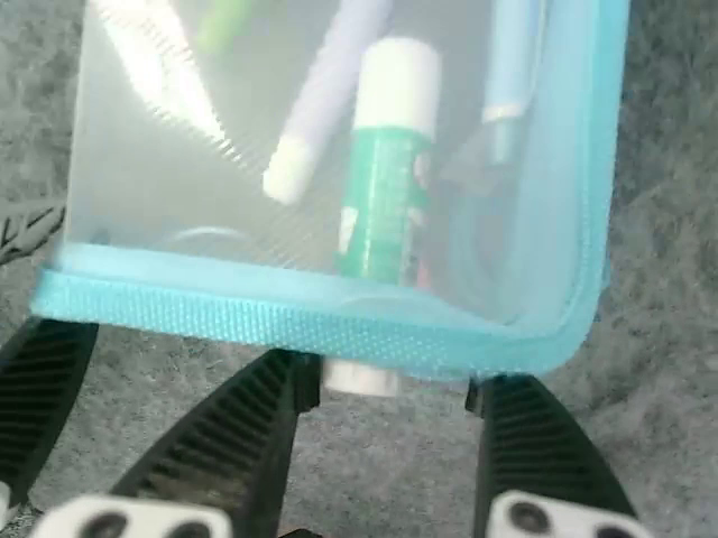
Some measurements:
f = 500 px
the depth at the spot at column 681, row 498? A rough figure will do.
Roughly 10 in from the viewpoint.
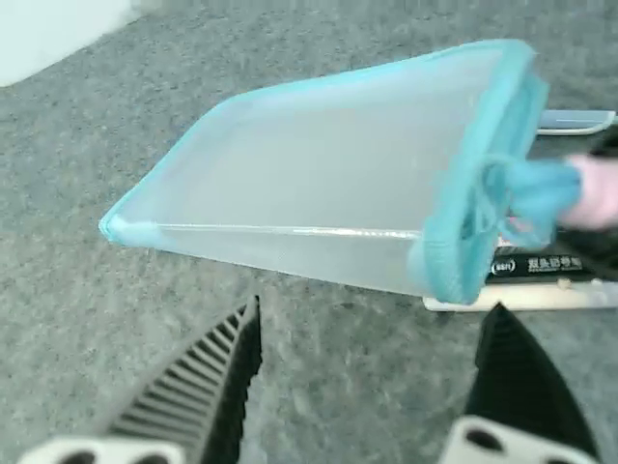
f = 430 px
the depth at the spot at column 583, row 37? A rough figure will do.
Roughly 10 in from the viewpoint.
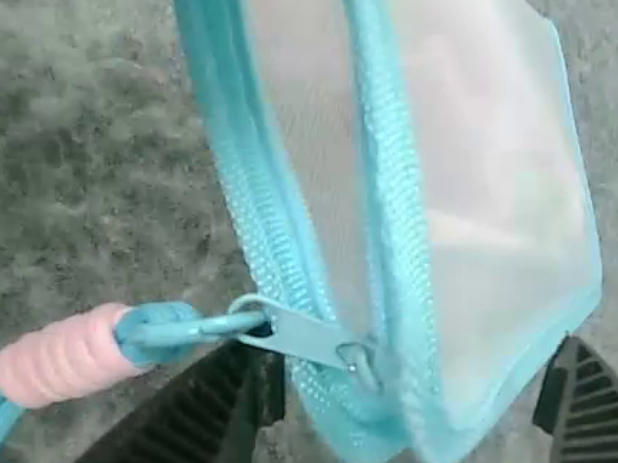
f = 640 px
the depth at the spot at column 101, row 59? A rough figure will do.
Roughly 8 in from the viewpoint.
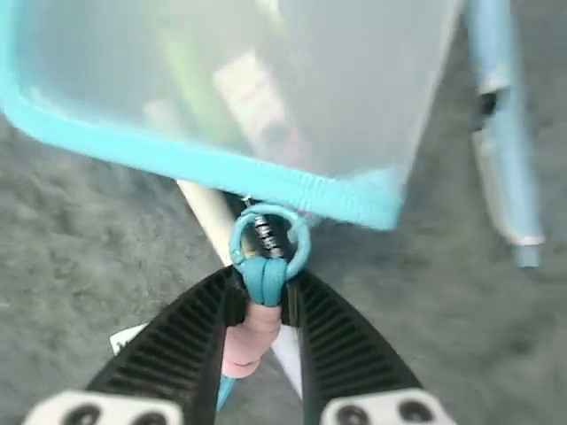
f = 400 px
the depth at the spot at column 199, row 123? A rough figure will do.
Roughly 6 in from the viewpoint.
